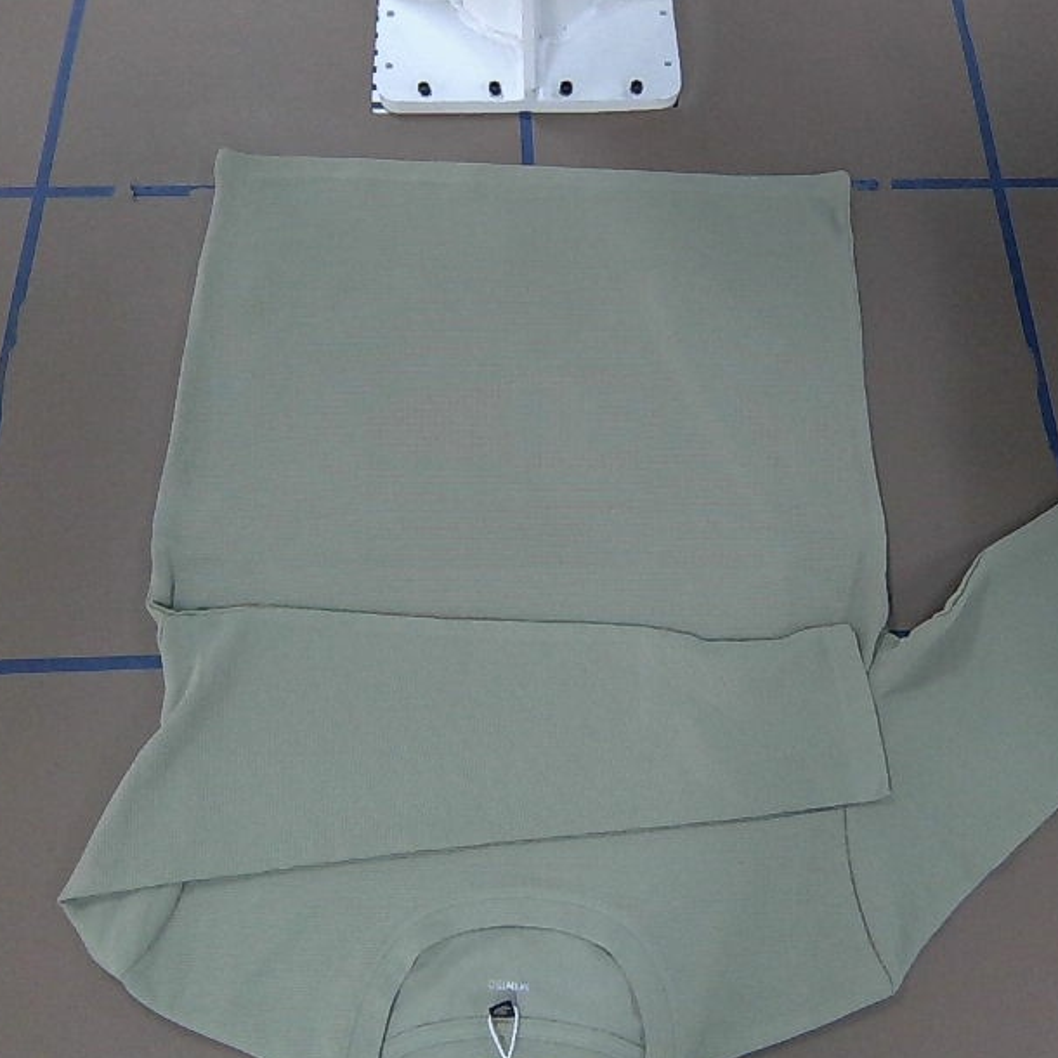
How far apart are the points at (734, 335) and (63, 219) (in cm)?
54.7
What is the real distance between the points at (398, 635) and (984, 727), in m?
0.408
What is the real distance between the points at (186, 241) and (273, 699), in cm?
39.2
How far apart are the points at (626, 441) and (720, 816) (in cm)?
28.2
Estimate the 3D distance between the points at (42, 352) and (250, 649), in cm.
30.2
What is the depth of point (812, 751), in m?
0.809
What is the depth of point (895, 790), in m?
0.798
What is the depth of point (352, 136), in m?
1.013
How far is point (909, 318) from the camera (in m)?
0.963
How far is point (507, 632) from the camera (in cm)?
82.9
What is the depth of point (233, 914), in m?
0.753
